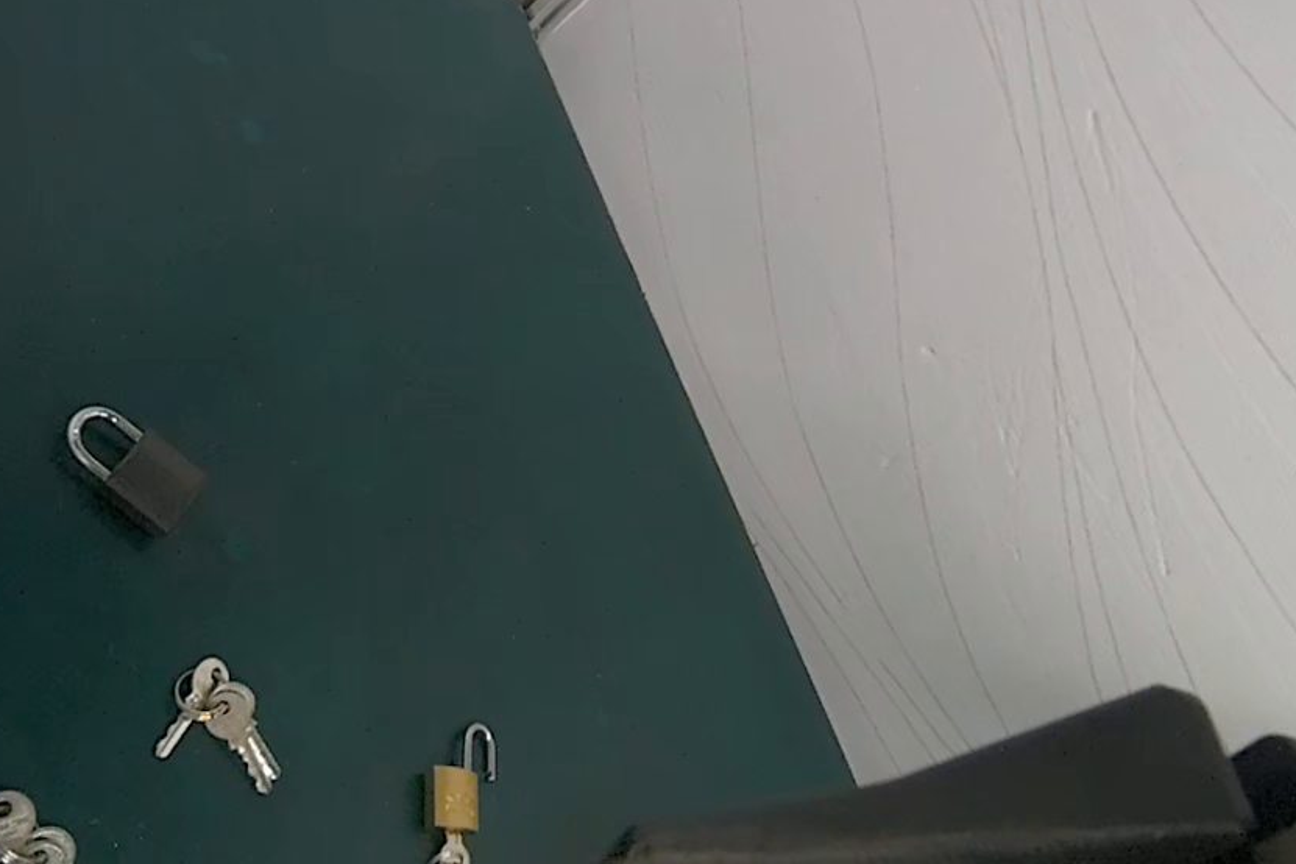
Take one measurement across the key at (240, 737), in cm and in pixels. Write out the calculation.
Physical size: about 4.1 cm
Edge pixels: (220, 683), (260, 792)
Size in pixels = sqrt((260 - 220)^2 + (792 - 683)^2) = 116 px
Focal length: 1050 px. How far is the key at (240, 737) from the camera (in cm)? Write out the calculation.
Distance from the camera = focal length * physical size / size in pixels = 1050 * 4.1 / 116 = 37.1 cm
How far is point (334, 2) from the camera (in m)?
0.638
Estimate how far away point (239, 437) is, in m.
0.456
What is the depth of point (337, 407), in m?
0.505
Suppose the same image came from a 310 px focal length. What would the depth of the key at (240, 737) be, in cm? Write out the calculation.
Distance from the camera = focal length * physical size / size in pixels = 310 * 4.1 / 116 = 11.0 cm
